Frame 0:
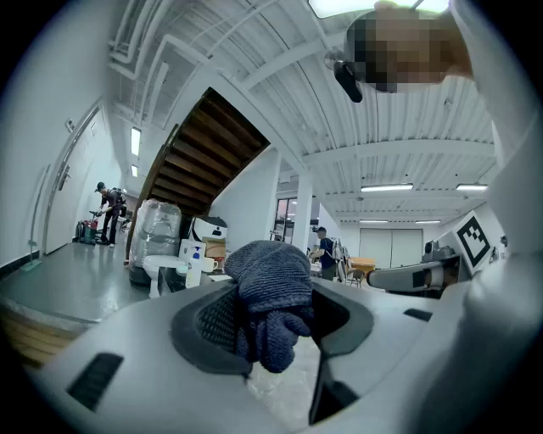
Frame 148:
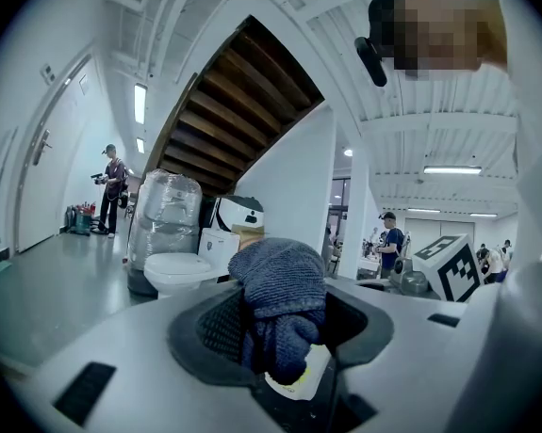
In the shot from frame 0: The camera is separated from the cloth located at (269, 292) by 0.07 meters.
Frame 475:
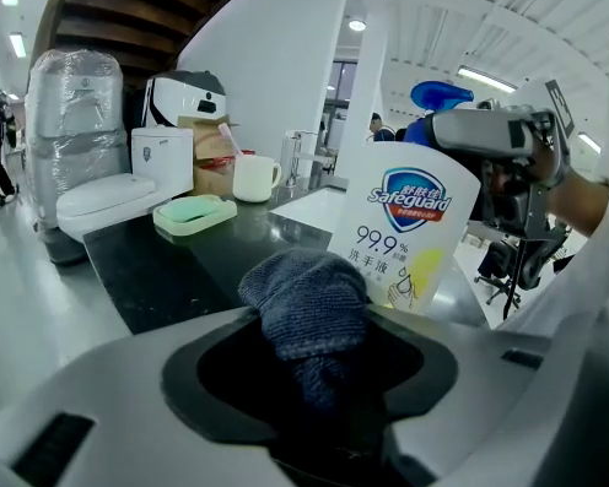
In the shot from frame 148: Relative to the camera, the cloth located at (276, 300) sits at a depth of 0.07 meters.
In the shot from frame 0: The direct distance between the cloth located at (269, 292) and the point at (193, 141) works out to 2.26 meters.
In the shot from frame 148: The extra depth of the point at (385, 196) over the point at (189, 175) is 1.90 meters.
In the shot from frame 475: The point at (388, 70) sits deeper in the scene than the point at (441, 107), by 2.32 meters.
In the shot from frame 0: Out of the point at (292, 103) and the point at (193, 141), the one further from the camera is the point at (193, 141).
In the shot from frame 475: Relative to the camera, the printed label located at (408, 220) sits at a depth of 0.11 meters.
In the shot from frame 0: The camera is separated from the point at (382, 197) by 2.78 meters.
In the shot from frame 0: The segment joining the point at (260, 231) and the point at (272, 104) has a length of 1.77 meters.
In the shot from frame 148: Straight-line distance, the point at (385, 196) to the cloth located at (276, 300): 5.50 meters.
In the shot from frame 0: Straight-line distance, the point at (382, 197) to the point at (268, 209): 3.17 meters.
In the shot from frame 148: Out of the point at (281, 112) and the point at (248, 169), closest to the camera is the point at (281, 112).
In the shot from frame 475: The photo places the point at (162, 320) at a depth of 0.12 meters.
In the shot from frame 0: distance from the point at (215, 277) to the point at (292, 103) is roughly 2.09 meters
